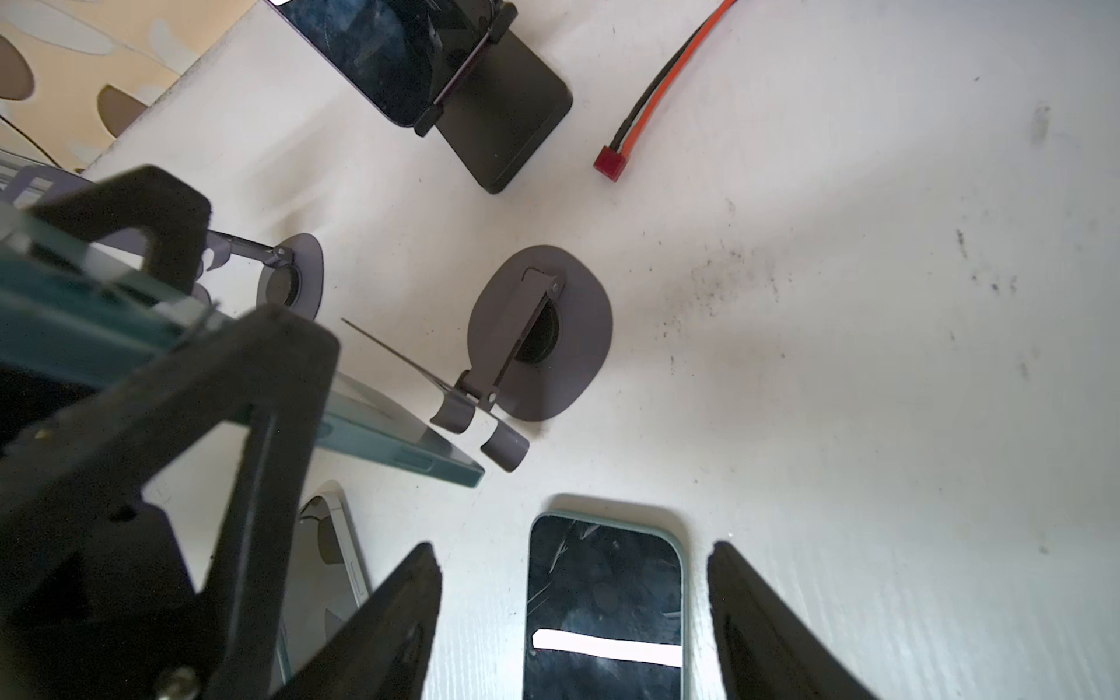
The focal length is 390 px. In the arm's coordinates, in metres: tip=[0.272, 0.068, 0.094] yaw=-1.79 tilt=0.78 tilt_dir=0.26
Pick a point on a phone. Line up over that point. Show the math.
Phone: pixel (604, 594)
Where the gripper would land: (650, 501)
Gap right in the image ≈ -0.019 m
Gap up in the image ≈ -0.035 m
Image right, in the arm's axes = (cos(yaw), sin(yaw)) = (cos(-1.79), sin(-1.79)) = (-0.217, -0.976)
Image up, in the arm's axes = (-sin(yaw), cos(yaw)) = (0.976, -0.217)
Move = gap right × image right + gap up × image up = -0.019 × (-0.217, -0.976) + (-0.035) × (0.976, -0.217) = (-0.030, 0.026) m
New position = tip + move = (0.272, 0.068) + (-0.030, 0.026) = (0.242, 0.094) m
Length of the move = √((-0.030)² + 0.026²) = 0.040 m
Lined up before moving (within 0.02 m)? 0.040 ≥ 0.02, so no
